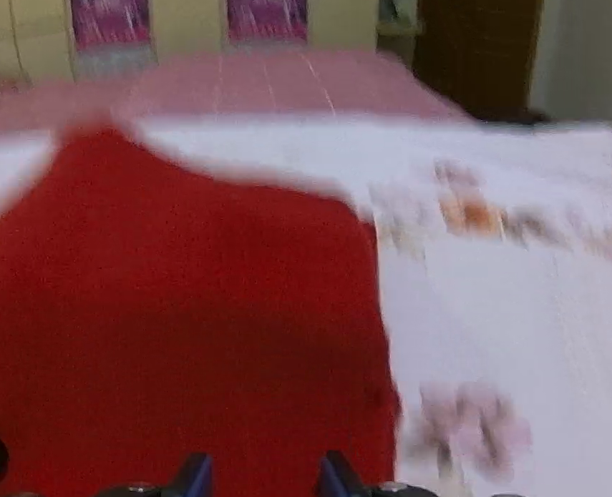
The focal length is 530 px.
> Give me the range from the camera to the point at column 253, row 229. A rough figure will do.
approx. 9 in
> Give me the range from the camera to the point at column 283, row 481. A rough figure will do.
approx. 6 in
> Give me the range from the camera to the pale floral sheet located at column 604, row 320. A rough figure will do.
approx. 11 in
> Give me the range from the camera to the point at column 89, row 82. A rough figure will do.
approx. 78 in
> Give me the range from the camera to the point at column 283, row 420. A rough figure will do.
approx. 6 in
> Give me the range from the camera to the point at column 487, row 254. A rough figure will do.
approx. 13 in
